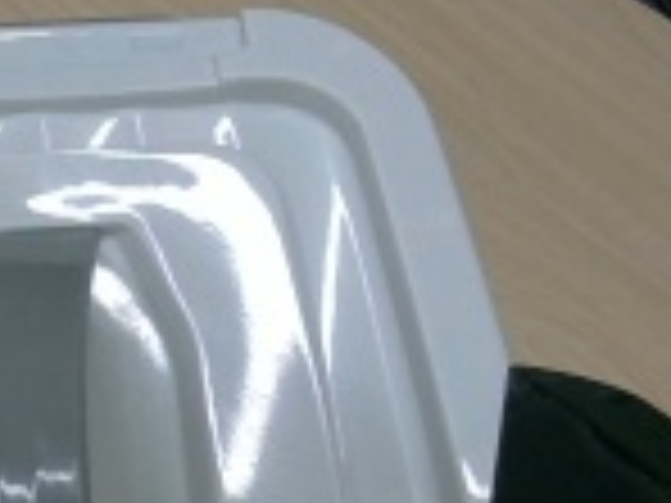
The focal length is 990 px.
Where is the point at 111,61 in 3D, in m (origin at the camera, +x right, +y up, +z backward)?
(-0.050, 0.043, -0.221)

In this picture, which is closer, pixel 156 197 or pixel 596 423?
pixel 596 423

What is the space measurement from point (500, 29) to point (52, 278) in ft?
1.051

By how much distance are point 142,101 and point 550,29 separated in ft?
0.885

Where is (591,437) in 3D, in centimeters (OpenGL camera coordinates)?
(2.1, -1.6, -8.7)

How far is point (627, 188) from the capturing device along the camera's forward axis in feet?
1.342

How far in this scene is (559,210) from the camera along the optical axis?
397mm

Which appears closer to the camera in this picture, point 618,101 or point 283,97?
point 283,97

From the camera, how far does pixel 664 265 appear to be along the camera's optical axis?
0.392 m

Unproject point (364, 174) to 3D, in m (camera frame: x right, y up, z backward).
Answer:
(0.005, 0.016, -0.217)

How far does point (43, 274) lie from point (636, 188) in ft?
0.976

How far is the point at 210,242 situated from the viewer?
20.4 cm

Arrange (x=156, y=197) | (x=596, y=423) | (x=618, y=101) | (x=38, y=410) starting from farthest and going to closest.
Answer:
(x=618, y=101)
(x=156, y=197)
(x=38, y=410)
(x=596, y=423)

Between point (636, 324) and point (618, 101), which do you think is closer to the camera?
point (636, 324)

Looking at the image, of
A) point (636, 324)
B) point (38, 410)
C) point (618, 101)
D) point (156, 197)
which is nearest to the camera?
point (38, 410)

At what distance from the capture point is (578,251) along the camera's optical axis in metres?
0.388

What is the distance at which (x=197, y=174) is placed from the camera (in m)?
0.213

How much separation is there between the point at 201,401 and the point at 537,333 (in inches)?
8.00

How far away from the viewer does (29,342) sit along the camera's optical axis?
0.145 metres

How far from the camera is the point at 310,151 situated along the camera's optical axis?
0.222 metres

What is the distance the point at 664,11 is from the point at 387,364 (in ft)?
4.553

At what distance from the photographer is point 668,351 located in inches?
14.64
